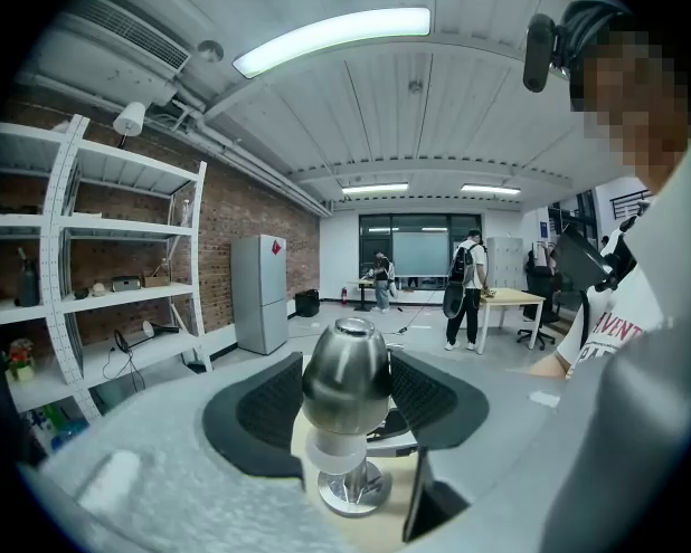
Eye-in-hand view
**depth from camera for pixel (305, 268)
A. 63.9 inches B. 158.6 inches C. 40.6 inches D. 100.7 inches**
B

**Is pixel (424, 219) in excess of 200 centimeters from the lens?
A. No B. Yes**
B

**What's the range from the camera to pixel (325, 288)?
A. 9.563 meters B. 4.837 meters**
B

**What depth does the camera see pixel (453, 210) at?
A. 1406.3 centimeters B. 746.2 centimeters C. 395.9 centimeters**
C

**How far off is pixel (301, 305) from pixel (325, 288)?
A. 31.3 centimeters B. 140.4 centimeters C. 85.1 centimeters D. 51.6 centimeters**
B

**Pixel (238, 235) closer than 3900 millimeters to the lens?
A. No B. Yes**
B

